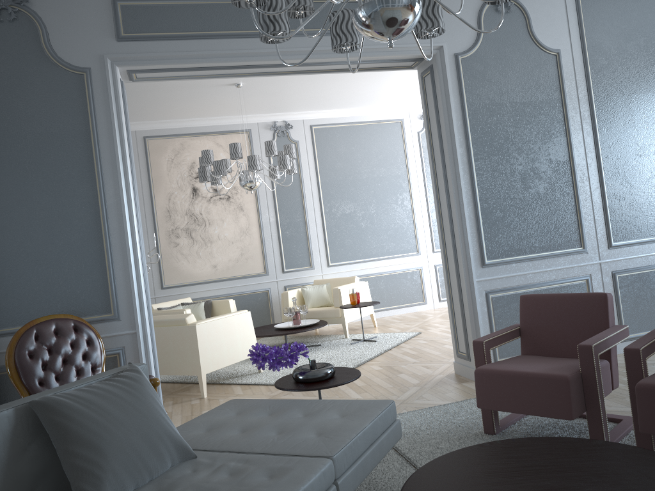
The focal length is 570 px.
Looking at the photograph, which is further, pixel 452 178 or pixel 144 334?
pixel 452 178

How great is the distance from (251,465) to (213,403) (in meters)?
2.42

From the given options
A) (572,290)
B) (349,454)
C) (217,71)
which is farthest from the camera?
(572,290)

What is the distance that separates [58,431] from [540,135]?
3465mm

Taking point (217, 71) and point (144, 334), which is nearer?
point (144, 334)

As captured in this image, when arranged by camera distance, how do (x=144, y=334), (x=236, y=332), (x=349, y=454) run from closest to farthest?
1. (x=349, y=454)
2. (x=144, y=334)
3. (x=236, y=332)

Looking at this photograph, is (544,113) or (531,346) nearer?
(531,346)

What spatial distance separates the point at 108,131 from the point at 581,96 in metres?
3.18

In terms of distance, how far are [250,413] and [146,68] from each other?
2.15 m

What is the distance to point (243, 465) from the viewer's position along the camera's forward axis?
1.74 meters

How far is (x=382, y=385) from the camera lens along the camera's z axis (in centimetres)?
395

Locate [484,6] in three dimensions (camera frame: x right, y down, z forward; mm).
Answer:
(1067, -1555, 3852)

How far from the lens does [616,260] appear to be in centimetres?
402

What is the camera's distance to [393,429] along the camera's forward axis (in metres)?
2.17

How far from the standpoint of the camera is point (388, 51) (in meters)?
3.70

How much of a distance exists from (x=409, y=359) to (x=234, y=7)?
117 inches

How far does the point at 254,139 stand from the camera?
711 centimetres

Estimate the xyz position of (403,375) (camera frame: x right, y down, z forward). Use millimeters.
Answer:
(559, 1024, 4148)

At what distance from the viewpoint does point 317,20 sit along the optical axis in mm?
3572

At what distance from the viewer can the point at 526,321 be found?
9.65 feet

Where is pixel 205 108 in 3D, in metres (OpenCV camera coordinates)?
(-1.39, -1.45, 6.48)

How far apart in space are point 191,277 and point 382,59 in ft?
13.3

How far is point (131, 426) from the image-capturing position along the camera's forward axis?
1.69 meters
